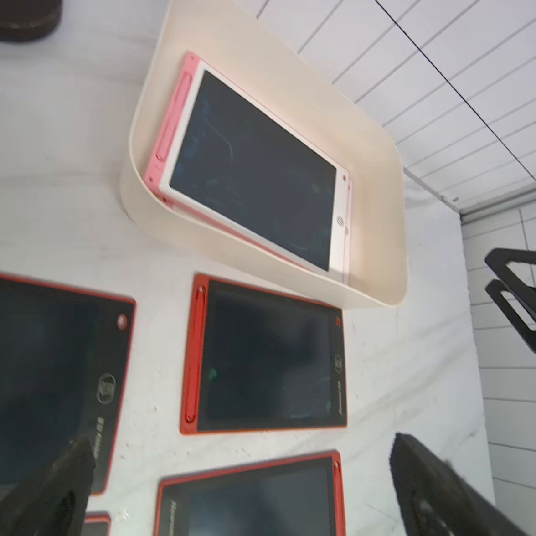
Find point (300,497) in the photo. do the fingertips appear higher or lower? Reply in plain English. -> In the photo, the fingertips appear higher than point (300,497).
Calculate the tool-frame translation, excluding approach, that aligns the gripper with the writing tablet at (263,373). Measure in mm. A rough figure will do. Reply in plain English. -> In the end effector's frame, pointing the fingers straight at the writing tablet at (263,373) calls for a shift of 34mm right and 153mm down.
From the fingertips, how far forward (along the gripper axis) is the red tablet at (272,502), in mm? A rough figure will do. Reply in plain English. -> Along where the gripper points, the separation between its tips and the red tablet at (272,502) is 117mm.
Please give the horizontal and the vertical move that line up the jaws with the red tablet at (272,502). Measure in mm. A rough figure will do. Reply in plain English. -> The horizontal and vertical correction to target the red tablet at (272,502) is 40mm right and 244mm down.
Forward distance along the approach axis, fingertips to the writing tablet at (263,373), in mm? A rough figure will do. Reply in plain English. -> In the gripper's forward direction, the gap from the tips to the writing tablet at (263,373) measures 190mm.
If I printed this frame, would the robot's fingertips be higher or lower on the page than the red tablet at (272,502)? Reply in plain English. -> The robot's fingertips are higher in the frame.
